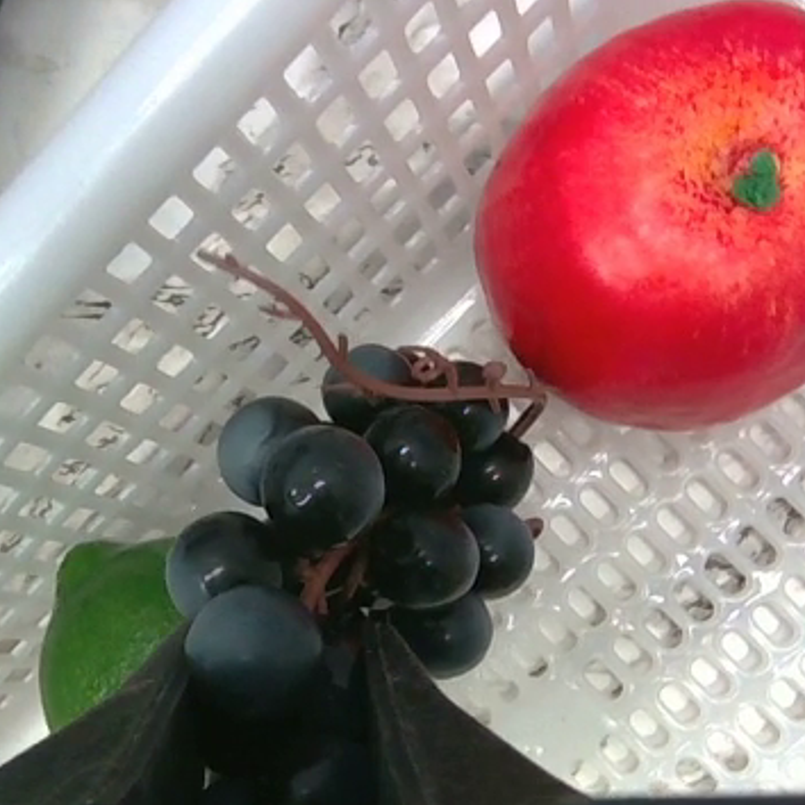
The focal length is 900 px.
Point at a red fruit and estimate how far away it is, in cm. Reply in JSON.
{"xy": [696, 212], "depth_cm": 14.2}
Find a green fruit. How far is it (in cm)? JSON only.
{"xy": [117, 615], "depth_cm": 18.1}
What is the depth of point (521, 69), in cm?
17.5
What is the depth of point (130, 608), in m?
0.18
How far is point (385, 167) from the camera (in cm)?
17.2
